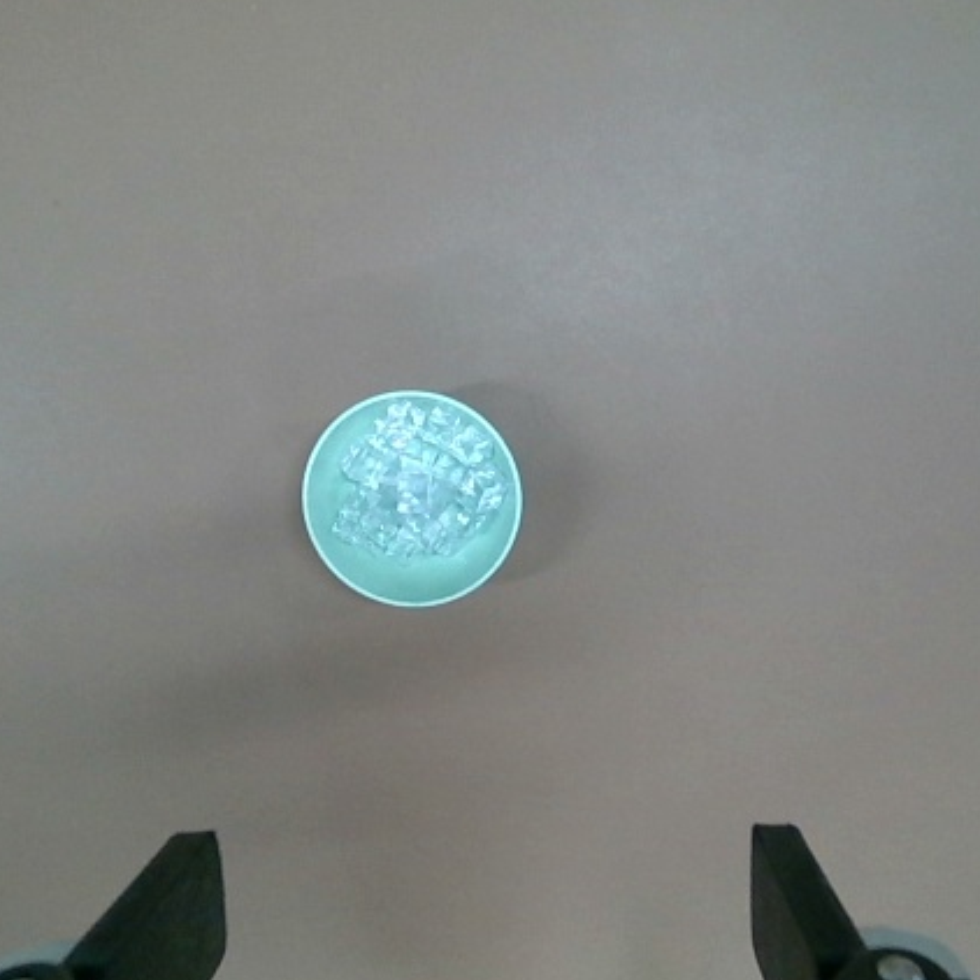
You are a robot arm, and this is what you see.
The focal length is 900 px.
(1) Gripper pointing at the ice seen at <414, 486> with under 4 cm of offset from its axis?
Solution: no
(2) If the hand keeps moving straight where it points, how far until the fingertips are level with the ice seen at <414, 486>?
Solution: 42.6 cm
